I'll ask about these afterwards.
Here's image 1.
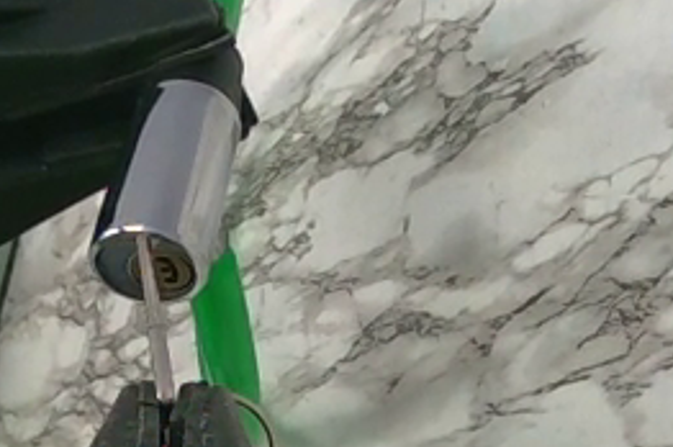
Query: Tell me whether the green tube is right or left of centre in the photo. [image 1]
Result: left
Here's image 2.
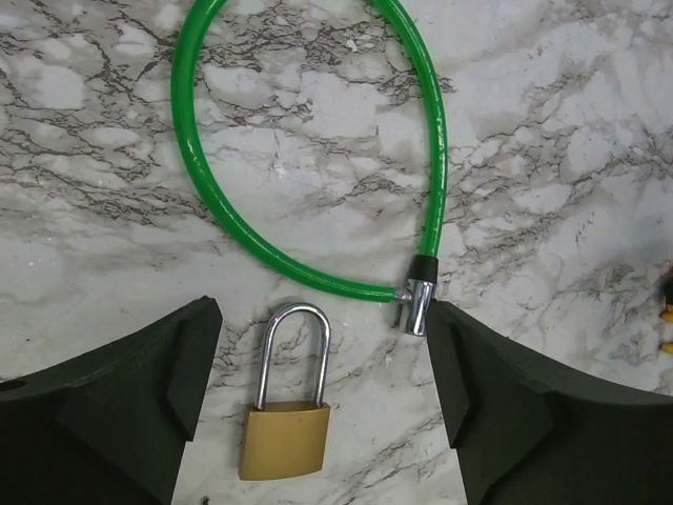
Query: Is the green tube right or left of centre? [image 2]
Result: left
